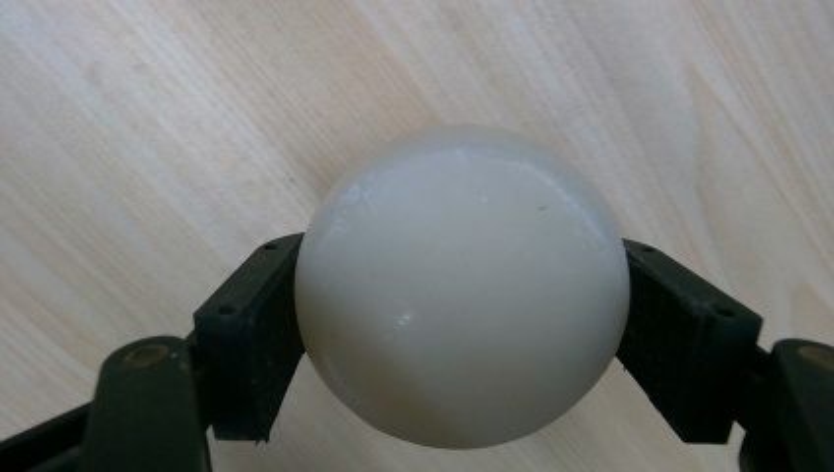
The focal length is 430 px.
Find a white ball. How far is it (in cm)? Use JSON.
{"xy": [461, 272], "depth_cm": 7.4}
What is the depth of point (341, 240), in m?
0.077
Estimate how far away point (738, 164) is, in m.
0.136
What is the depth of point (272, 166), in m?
0.128
